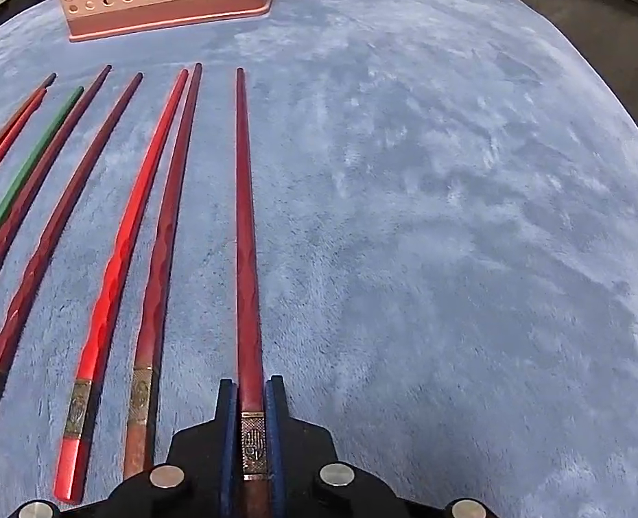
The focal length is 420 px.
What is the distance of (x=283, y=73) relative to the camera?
23.7 centimetres

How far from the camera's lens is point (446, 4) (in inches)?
13.41

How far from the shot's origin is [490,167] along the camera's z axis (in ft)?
0.617

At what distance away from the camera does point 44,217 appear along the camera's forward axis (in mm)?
165

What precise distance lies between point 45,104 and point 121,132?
0.291 feet

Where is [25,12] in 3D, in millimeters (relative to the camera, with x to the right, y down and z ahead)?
(-400, -372, 429)

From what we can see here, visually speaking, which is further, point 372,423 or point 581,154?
point 581,154

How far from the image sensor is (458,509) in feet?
0.207

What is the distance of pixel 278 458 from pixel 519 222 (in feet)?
0.459

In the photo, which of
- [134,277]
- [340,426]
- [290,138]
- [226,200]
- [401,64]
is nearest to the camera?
[340,426]

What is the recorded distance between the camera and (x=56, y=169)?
186 millimetres

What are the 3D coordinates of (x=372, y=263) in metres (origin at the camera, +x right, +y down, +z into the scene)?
(0.019, 0.002, 0.152)

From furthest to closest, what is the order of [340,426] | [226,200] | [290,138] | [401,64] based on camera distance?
1. [401,64]
2. [290,138]
3. [226,200]
4. [340,426]

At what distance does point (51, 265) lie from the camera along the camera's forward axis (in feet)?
0.489

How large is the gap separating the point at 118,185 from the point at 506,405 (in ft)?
0.593

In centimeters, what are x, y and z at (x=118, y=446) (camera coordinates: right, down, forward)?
(-5.9, 5.7, 10.9)

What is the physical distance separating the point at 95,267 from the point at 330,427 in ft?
0.351

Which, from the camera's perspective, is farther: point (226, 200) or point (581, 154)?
point (581, 154)

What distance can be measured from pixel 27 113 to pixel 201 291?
0.200 m

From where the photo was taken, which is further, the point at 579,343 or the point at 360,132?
the point at 360,132

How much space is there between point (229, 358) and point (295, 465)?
0.058 metres

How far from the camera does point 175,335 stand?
0.437 ft

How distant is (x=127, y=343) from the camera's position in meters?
0.131
